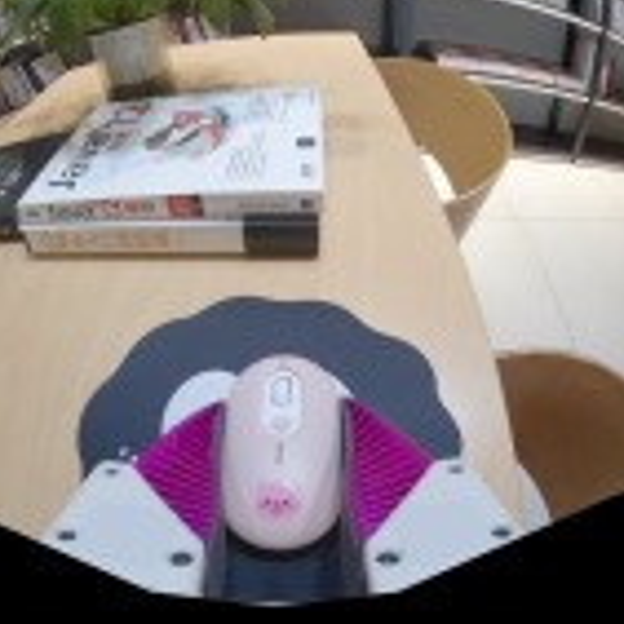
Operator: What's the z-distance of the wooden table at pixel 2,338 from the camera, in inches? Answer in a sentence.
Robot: The wooden table at pixel 2,338 lies at roughly 9.3 in from the camera.
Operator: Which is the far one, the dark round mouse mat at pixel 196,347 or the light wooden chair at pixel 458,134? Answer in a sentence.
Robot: Given the dark round mouse mat at pixel 196,347 and the light wooden chair at pixel 458,134, the farther one from the lens is the light wooden chair.
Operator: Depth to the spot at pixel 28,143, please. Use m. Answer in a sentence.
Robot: The distance from the camera to the spot at pixel 28,143 is 0.370 m.
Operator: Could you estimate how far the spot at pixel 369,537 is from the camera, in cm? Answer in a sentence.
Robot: Seen from the camera, the spot at pixel 369,537 lies at a depth of 8.0 cm.
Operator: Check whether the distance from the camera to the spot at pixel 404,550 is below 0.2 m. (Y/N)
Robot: Y.
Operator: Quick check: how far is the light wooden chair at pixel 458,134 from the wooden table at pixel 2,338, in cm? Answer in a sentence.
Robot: Measured point to point, the light wooden chair at pixel 458,134 and the wooden table at pixel 2,338 are 68.8 cm apart.
